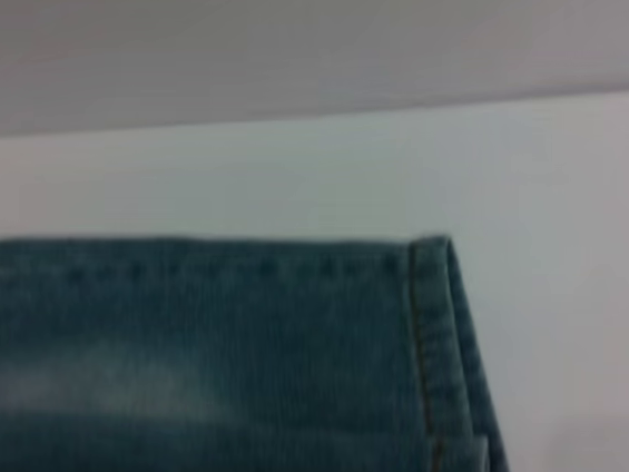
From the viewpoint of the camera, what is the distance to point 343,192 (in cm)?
37.9

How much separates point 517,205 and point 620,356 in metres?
0.097

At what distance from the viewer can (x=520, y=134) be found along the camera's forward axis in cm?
38.8

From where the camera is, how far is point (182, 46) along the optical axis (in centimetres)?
38.2

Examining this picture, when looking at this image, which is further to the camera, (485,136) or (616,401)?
(485,136)

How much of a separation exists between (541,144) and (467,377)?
0.514 feet

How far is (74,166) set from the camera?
0.423 meters

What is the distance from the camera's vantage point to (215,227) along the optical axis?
1.228 feet

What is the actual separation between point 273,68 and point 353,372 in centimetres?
18.3

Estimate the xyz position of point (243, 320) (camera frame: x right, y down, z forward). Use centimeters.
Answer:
(-3.5, 4.1, 32.9)

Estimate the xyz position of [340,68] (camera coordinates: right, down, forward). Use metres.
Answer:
(0.014, -0.094, 0.382)

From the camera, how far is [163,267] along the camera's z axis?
356 mm

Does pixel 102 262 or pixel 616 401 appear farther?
pixel 102 262

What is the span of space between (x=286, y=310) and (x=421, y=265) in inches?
2.78

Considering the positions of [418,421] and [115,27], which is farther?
[115,27]

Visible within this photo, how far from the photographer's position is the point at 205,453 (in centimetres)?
28.1

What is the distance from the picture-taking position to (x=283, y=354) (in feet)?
1.026

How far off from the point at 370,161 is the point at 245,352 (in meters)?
0.139

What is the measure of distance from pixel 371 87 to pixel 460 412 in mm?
197

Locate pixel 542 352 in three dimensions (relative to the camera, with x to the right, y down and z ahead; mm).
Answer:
(101, 51, 297)

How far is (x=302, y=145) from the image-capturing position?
1.340ft
